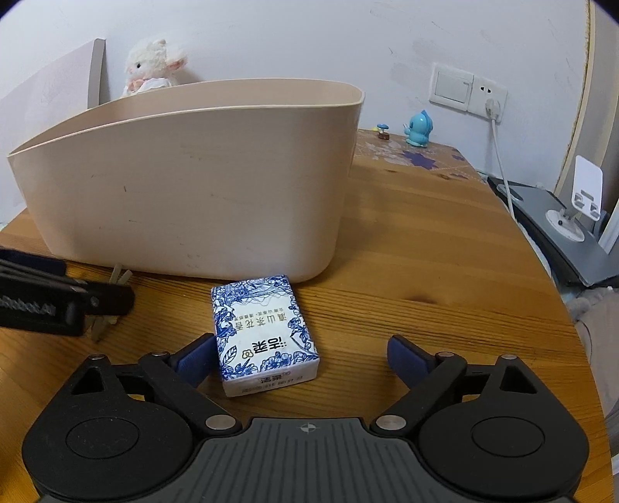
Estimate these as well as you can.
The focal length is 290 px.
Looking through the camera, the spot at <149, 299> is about 7.1 in away.
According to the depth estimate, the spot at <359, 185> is 12.8 in from the camera.
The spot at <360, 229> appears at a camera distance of 10.0 in.
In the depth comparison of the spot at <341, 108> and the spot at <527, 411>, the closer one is the spot at <527, 411>.
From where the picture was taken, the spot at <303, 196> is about 5.5 in away.
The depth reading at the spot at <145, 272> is 7.8 in.
